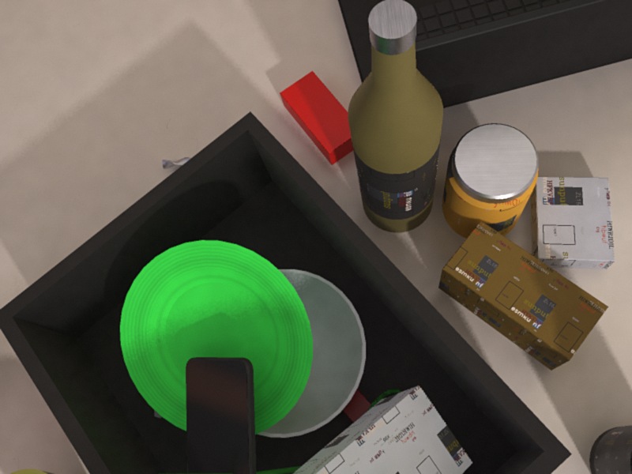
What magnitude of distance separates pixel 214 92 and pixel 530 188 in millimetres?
391

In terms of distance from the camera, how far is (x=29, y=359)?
0.54 metres

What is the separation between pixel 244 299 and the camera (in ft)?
1.78

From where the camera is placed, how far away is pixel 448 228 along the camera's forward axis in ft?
2.15

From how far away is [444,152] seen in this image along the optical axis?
2.242 feet

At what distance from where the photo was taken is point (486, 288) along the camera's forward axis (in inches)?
21.95

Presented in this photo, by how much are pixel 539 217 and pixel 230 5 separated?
0.46 m

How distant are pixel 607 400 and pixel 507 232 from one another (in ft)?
0.60

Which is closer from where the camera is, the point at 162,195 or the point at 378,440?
the point at 378,440

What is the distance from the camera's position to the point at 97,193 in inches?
28.55

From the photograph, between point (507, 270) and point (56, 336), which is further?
point (56, 336)

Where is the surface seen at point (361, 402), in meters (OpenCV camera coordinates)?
(0.043, 0.157, 0.590)

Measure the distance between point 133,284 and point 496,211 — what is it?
330 millimetres

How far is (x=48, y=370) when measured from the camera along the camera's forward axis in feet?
1.78

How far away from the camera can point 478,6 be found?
72.3 centimetres

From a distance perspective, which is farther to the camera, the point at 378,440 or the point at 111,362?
the point at 111,362

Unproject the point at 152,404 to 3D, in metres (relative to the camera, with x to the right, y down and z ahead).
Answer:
(-0.149, 0.152, 0.566)
